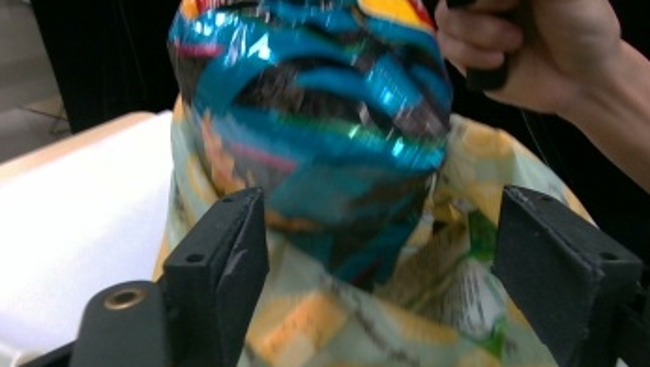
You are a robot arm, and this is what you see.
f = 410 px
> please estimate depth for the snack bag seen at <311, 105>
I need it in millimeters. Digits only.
128
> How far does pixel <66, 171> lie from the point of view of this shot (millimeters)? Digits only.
447
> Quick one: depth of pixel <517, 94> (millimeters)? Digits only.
245
